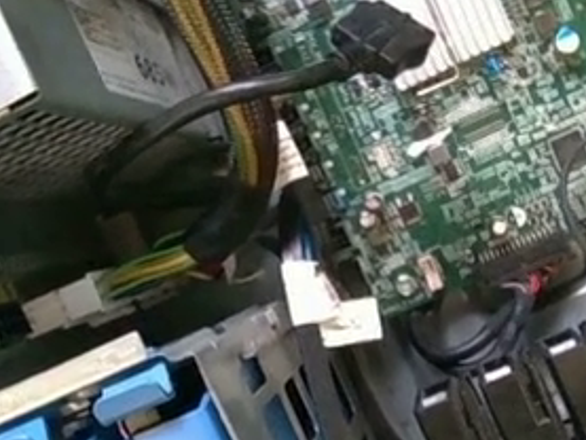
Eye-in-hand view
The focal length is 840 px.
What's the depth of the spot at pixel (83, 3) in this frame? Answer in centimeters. 22.1
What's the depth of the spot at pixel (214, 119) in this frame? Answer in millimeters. 308
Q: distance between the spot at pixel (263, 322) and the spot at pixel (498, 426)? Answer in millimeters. 74
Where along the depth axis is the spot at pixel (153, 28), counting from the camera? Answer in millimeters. 278
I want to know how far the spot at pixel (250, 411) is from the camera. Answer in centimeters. 19.5
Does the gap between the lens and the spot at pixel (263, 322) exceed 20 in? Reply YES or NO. NO
